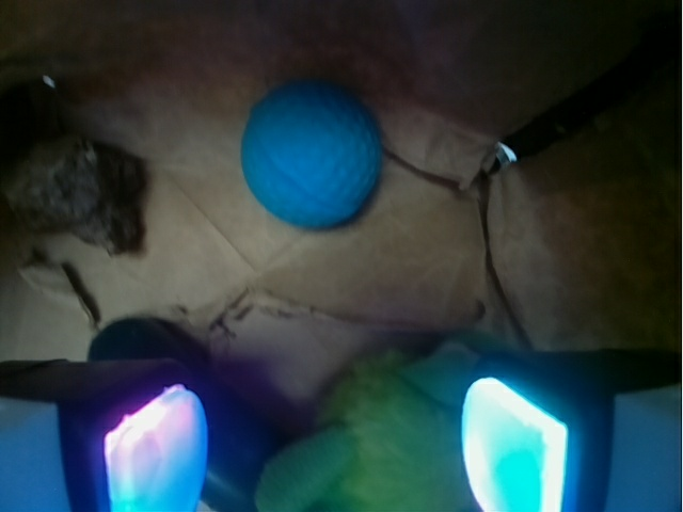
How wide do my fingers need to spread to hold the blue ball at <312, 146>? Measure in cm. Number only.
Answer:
3.8
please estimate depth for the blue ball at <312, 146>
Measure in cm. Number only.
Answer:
8.8
